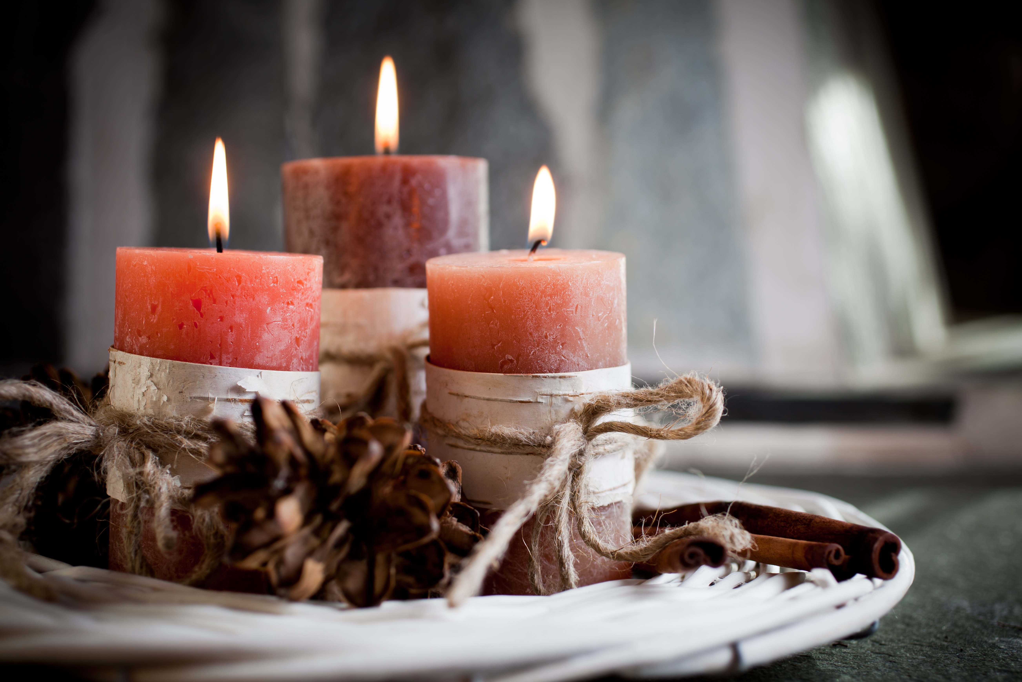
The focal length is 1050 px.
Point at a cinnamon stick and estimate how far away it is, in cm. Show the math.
Pixel: (799, 527)
Edges: (640, 516), (897, 553)
Size in pixels = sqrt((897 - 640)^2 + (553 - 516)^2) = 260 px
Real size: about 8.8 cm
Distance = focal length * real size / size in pixels = 1050 * 8.8 / 260 = 35.5 cm
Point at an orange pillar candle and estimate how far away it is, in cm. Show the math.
Pixel: (527, 342)
Edges: (531, 593), (540, 173)
Size in pixels = sqrt((540 - 531)^2 + (593 - 173)^2) = 420 px
Real size: about 13.8 cm
Distance = focal length * real size / size in pixels = 1050 * 13.8 / 420 = 34.5 cm
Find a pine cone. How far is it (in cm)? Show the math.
Pixel: (338, 506)
Edges: (209, 463), (471, 545)
Size in pixels = sqrt((471 - 209)^2 + (545 - 463)^2) = 275 px
Real size: about 7.8 cm
Distance = focal length * real size / size in pixels = 1050 * 7.8 / 275 = 29.8 cm
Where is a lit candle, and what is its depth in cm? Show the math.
Pixel: (207, 353)
Edges: (146, 561), (223, 144)
Size in pixels = sqrt((223 - 146)^2 + (561 - 144)^2) = 424 px
Real size: about 13.6 cm
Distance = focal length * real size / size in pixels = 1050 * 13.6 / 424 = 33.7 cm
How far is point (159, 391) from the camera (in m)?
0.334
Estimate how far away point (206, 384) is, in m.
0.333
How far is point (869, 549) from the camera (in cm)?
33.2
